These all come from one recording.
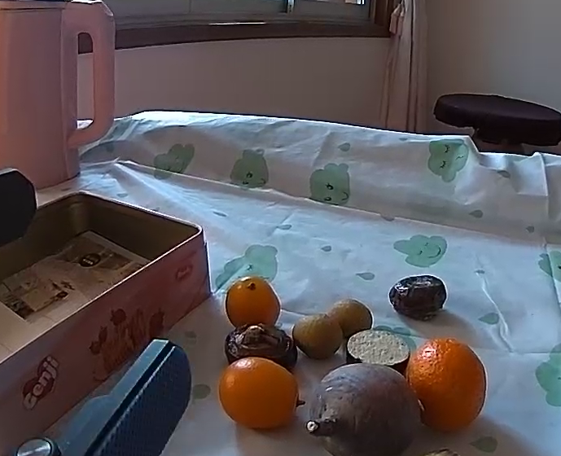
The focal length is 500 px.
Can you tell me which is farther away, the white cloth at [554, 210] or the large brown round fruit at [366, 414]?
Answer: Seen from the camera, of the white cloth at [554, 210] and the large brown round fruit at [366, 414] the further one is the white cloth.
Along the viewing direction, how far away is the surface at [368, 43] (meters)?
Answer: The depth of the surface at [368, 43] is 2.239 m.
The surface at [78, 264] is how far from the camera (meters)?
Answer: The camera depth at the surface at [78, 264] is 0.382 m.
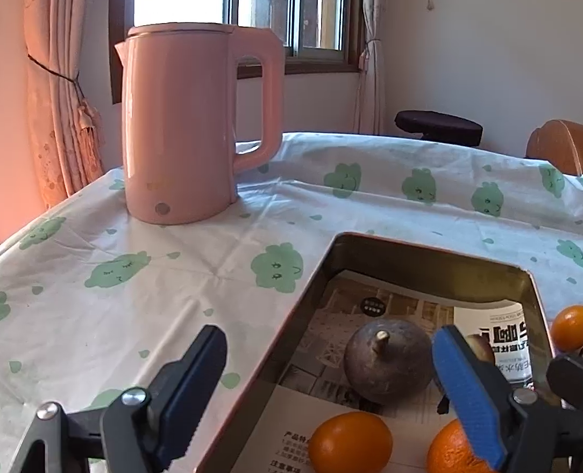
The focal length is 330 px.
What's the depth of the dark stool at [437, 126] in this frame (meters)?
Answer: The photo places the dark stool at [437, 126] at a depth of 1.783 m.
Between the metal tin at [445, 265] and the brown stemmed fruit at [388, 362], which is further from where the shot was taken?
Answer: Between the metal tin at [445, 265] and the brown stemmed fruit at [388, 362], the one that lies farther from the camera is the metal tin.
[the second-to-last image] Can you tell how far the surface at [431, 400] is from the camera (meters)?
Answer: The surface at [431, 400] lies at roughly 0.216 m from the camera.
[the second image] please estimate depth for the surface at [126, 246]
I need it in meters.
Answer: From where the picture was taken, the surface at [126, 246] is about 0.307 m away.
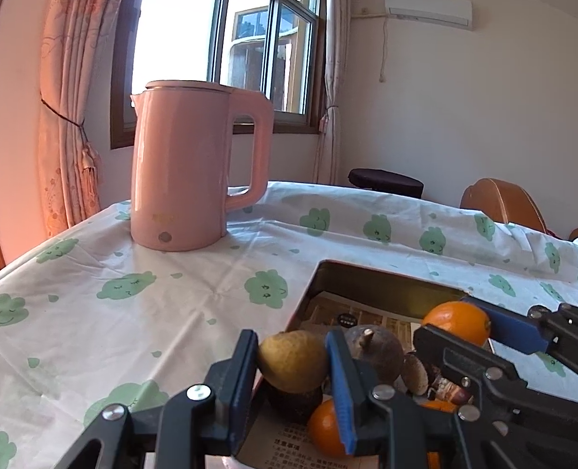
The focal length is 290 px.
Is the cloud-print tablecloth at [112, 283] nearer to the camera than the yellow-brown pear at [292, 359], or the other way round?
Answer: Of the yellow-brown pear at [292, 359] and the cloud-print tablecloth at [112, 283], the shallower in depth is the yellow-brown pear.
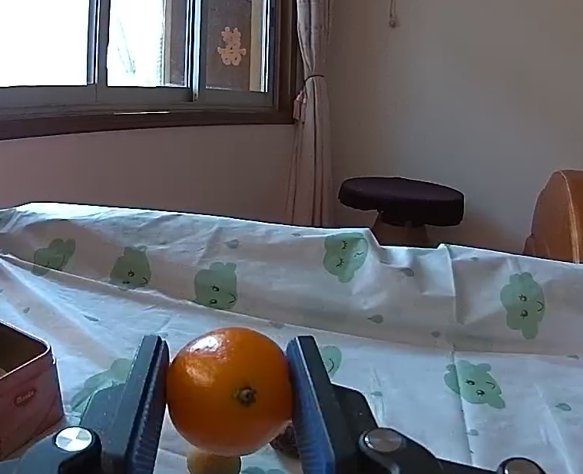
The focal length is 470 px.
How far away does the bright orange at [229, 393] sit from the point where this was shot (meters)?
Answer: The distance from the camera to the bright orange at [229, 393] is 0.099 m.
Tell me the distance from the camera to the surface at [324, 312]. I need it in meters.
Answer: The distance between the lens and the surface at [324, 312] is 0.409 m.
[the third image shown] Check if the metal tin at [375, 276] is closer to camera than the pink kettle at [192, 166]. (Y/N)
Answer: Y.
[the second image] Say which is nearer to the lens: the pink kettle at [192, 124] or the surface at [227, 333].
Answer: Of the two, the pink kettle at [192, 124] and the surface at [227, 333], the one nearest the camera is the surface at [227, 333].
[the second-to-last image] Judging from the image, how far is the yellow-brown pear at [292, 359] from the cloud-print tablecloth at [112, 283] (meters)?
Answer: The Euclidean distance from the yellow-brown pear at [292, 359] to the cloud-print tablecloth at [112, 283] measures 0.256 m.
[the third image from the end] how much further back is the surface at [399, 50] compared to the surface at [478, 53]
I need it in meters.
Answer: The extra depth of the surface at [399, 50] over the surface at [478, 53] is 0.309 m.
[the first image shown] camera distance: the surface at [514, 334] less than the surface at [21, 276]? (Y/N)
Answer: Y.
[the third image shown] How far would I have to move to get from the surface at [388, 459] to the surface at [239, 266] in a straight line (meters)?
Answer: Measured point to point, the surface at [388, 459] and the surface at [239, 266] are 0.286 m apart.
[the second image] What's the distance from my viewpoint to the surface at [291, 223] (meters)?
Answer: The surface at [291, 223] sits 0.340 m from the camera.
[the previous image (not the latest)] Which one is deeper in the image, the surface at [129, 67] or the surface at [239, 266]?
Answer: Of the surface at [239, 266] and the surface at [129, 67], the one sitting further away is the surface at [129, 67].
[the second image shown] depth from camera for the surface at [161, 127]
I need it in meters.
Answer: The surface at [161, 127] appears at a camera distance of 0.305 m.
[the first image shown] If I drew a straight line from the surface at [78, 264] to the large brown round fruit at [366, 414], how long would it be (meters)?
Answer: Straight-line distance, the surface at [78, 264] to the large brown round fruit at [366, 414]: 0.276 m.
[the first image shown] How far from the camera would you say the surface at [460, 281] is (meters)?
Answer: From the lens, the surface at [460, 281] is about 0.358 m away.
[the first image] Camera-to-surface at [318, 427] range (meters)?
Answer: The surface at [318, 427] is at a depth of 0.196 m.
